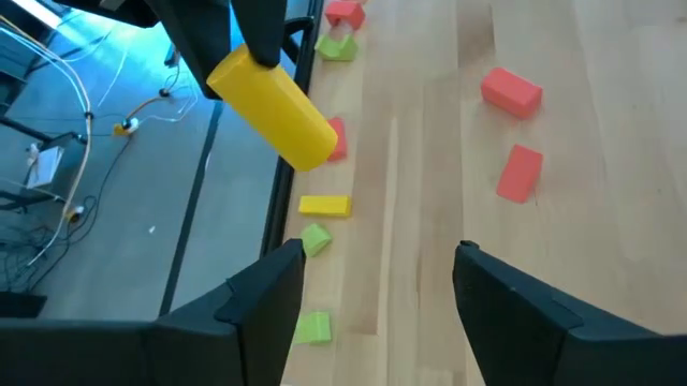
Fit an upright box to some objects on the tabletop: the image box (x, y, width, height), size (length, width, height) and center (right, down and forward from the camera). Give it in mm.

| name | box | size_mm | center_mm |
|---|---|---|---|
| red block | [497, 145, 46, 58] | [45, 33, 38] | [184, -18, 361] |
| red block | [481, 68, 62, 51] | [64, 33, 28] | [197, -115, 406] |

